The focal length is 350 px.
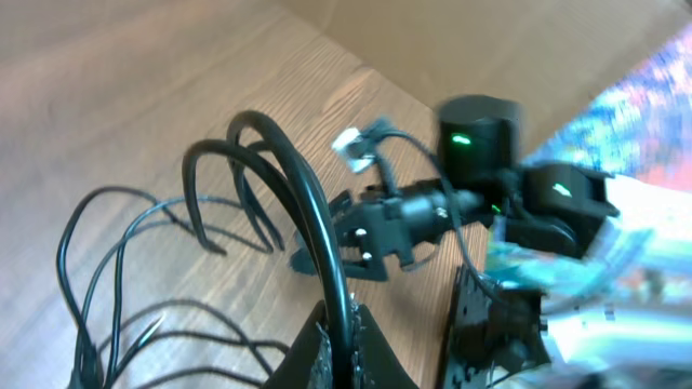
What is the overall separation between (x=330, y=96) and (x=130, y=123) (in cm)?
38.4

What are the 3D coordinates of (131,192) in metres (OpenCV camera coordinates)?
(-0.282, -0.003, 0.456)

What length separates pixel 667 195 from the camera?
30.0cm

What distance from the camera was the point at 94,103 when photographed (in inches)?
19.78

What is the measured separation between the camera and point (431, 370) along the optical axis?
0.510 meters

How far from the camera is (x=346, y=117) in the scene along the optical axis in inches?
29.00

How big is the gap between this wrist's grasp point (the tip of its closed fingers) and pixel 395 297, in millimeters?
478

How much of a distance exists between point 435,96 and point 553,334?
650mm

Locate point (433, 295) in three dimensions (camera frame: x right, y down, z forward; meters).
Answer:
(0.143, 0.167, 0.583)

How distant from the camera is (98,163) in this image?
0.459 m

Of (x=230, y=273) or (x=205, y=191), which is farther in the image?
(x=205, y=191)

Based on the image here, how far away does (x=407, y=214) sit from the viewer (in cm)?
32.1

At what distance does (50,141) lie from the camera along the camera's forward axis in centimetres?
44.6

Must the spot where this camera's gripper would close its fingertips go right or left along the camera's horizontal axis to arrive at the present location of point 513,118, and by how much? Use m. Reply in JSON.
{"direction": "right", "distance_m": 0.135}

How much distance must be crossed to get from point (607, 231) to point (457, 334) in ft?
0.960

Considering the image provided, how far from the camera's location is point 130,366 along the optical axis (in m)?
0.361

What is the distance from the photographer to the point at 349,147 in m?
0.319

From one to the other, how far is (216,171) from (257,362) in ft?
0.909

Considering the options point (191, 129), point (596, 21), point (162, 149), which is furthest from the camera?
point (596, 21)

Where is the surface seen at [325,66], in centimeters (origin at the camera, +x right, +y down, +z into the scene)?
(-4.8, -29.5, 80.2)

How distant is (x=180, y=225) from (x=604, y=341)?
1.688 ft

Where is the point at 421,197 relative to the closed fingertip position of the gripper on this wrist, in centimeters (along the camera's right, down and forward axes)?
(7.0, -3.2, 23.2)

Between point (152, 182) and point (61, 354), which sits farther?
point (152, 182)

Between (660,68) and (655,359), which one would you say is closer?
(655,359)

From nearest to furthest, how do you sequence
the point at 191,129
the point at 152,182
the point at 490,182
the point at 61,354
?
the point at 490,182, the point at 61,354, the point at 152,182, the point at 191,129

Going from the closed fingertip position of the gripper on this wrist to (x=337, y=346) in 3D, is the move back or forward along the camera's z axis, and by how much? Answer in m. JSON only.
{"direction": "back", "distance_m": 0.020}

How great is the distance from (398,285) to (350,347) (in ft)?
1.664
